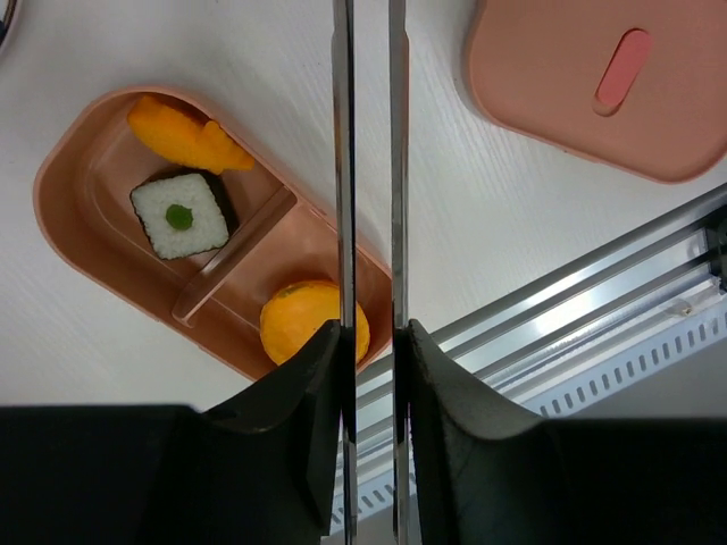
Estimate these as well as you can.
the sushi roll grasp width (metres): 0.05
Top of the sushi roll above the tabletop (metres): 0.03
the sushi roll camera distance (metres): 0.23
